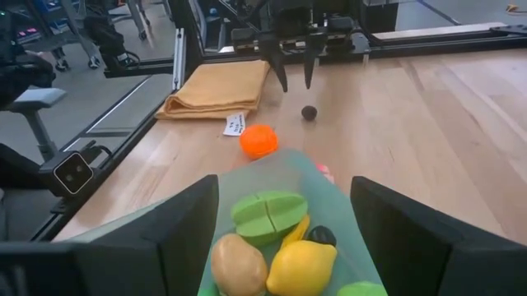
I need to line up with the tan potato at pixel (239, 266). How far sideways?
3.0 cm left.
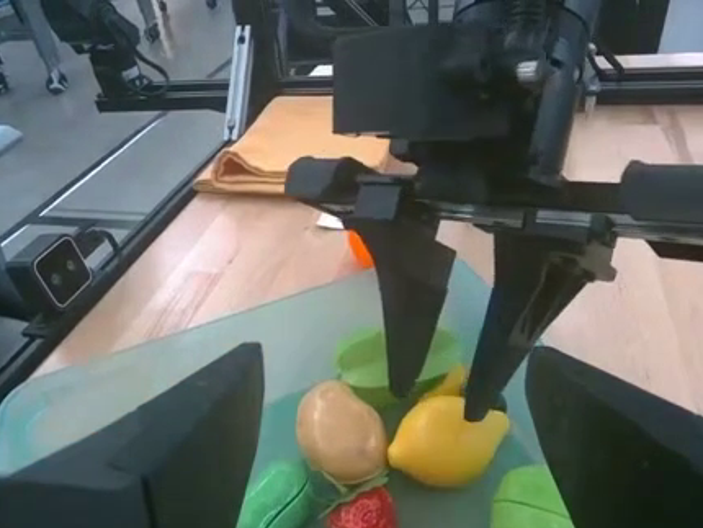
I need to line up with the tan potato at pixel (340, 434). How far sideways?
1.5 cm left.
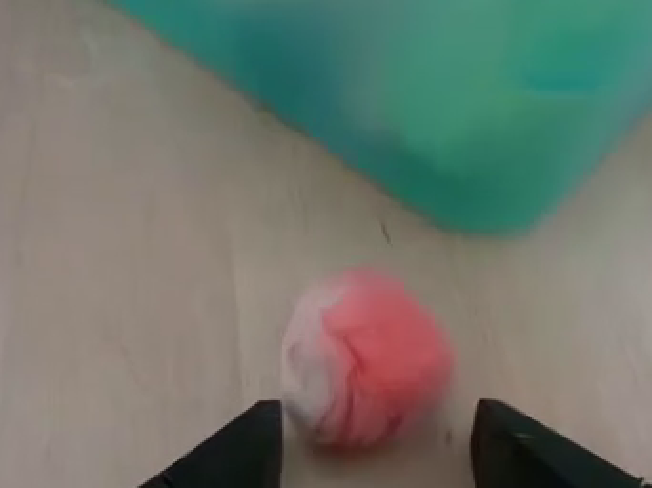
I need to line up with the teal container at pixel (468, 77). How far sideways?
1.3 cm right.
